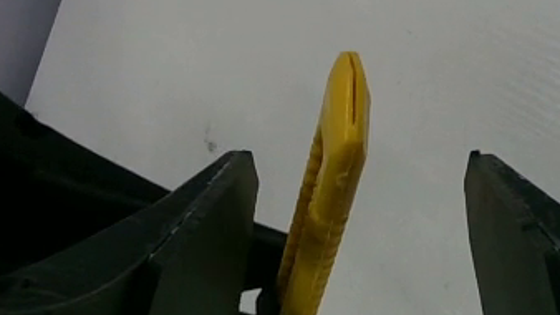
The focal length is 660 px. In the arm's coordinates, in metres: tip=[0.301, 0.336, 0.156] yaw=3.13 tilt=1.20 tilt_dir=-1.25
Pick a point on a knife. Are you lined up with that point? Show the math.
Knife: pixel (330, 161)
Going straight down, the gripper lands at: (357, 166)
Offset right in the image ≈ 0.010 m, after correcting for the viewing angle (in raw pixels, the point is left of the landing spot)
Offset up in the image ≈ -0.001 m
Image right, in the arm's axes = (cos(yaw), sin(yaw)) = (cos(3.13), sin(3.13)) = (-1.000, 0.012)
Image up, in the arm's axes = (-sin(yaw), cos(yaw)) = (-0.012, -1.000)
Move = offset right × image right + offset up × image up = 0.010 × (-1.000, 0.012) + (-0.001) × (-0.012, -1.000) = (-0.010, 0.001) m
New position = tip + move = (0.301, 0.336) + (-0.010, 0.001) = (0.291, 0.337) m
Distance to move = √((-0.010)² + 0.001²) = 0.010 m
Lined up (within 0.02 m)? 0.010 < 0.02, so yes
